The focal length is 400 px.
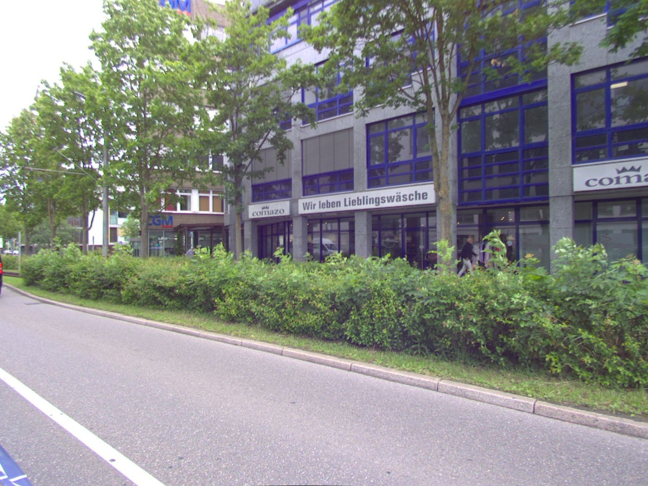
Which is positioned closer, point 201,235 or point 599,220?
point 599,220

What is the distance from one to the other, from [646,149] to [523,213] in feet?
16.7

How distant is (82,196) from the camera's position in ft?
84.9

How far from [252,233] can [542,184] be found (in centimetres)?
1412

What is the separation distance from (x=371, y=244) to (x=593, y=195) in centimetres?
805

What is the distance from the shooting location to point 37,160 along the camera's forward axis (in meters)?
29.6

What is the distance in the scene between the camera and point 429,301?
5.25m

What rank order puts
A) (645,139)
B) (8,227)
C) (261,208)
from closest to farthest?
(645,139) < (261,208) < (8,227)

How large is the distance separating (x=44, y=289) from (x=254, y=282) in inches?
456

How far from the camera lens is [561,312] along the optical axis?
446 centimetres

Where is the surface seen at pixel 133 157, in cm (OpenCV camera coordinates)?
(-1173, -509, 2427)

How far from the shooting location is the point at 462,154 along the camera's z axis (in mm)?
15559

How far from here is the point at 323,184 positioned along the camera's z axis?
19.0 meters

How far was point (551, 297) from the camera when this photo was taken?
4.79m

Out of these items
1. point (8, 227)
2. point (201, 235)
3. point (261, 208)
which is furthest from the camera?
point (8, 227)

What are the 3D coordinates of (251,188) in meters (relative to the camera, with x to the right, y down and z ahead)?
(-4.01, -2.93, 22.22)

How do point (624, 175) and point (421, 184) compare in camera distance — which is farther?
point (421, 184)

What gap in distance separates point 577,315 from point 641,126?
10.6 metres

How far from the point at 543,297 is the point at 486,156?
11377 mm

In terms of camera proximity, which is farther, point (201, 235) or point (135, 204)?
point (201, 235)

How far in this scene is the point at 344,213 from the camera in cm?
1820

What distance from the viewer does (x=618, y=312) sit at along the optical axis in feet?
13.7

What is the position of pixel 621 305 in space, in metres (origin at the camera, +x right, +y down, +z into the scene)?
(3.06, 0.62, 4.30)
